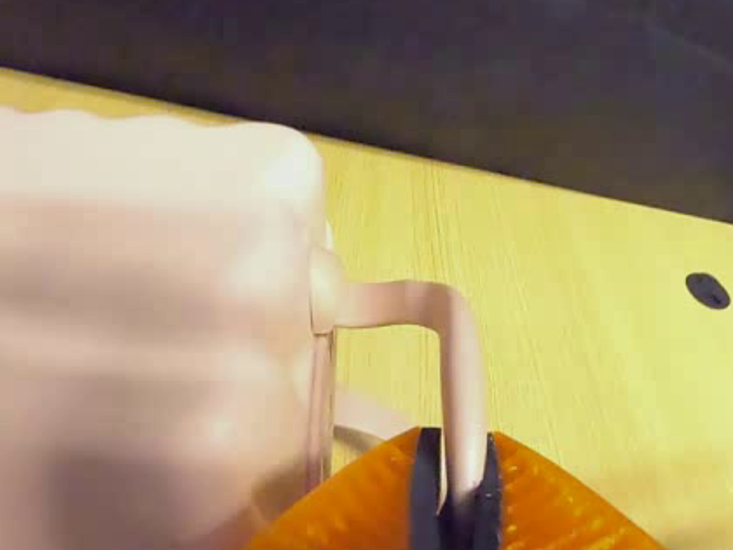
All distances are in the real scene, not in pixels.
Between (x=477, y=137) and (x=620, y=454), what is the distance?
34.9 cm

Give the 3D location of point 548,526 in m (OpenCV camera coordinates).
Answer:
(0.033, 0.058, 0.096)

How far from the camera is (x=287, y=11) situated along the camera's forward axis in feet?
1.291

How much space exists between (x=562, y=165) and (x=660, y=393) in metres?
0.280

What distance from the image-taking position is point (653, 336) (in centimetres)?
46.6

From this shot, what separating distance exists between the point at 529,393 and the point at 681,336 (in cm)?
19.0

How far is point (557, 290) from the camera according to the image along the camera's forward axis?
0.484 m

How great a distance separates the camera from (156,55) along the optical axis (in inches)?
17.32

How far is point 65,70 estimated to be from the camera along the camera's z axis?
0.467 metres

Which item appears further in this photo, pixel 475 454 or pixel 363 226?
pixel 363 226

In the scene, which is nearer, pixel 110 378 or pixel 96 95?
pixel 110 378

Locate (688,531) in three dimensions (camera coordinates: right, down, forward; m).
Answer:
(0.219, 0.229, 0.323)

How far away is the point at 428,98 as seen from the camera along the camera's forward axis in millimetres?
472

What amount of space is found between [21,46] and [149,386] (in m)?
0.494

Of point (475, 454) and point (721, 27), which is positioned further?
point (721, 27)

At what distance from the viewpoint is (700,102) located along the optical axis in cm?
42.9

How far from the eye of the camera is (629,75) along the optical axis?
414mm
